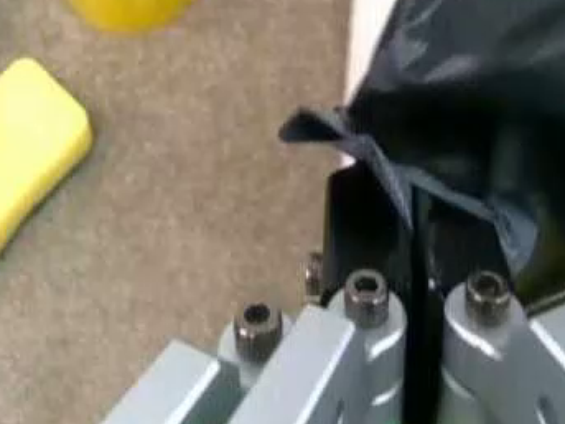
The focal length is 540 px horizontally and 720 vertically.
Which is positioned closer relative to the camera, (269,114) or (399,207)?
(399,207)

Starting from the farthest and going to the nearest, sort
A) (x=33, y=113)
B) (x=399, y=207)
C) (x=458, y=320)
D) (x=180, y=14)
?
1. (x=180, y=14)
2. (x=33, y=113)
3. (x=399, y=207)
4. (x=458, y=320)

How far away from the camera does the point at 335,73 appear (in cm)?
43.7

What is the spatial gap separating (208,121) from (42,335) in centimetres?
15.7

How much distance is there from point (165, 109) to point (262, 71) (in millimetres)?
79

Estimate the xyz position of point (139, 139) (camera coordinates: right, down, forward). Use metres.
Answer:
(-0.106, -0.041, 0.417)

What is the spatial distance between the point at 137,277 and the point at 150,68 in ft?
0.424

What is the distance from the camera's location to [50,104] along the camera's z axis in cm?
39.0

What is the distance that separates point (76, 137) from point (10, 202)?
51mm

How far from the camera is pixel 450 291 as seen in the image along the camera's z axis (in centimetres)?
9.2

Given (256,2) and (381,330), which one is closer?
(381,330)

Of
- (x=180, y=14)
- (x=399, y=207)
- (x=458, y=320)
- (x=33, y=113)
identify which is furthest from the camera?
(x=180, y=14)

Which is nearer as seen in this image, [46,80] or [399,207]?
[399,207]

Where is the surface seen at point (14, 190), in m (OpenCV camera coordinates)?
(-0.174, -0.011, 0.372)

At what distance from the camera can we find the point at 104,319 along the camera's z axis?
1.227ft

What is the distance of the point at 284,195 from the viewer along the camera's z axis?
0.407m

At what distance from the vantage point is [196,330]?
0.374 metres

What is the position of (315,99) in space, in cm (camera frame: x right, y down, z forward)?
(2.8, -6.8, 42.9)

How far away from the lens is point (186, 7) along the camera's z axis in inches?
17.71

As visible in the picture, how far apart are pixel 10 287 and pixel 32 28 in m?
0.159

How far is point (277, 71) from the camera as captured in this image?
1.432 feet

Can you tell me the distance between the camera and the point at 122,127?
0.419m

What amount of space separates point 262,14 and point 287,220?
142 mm
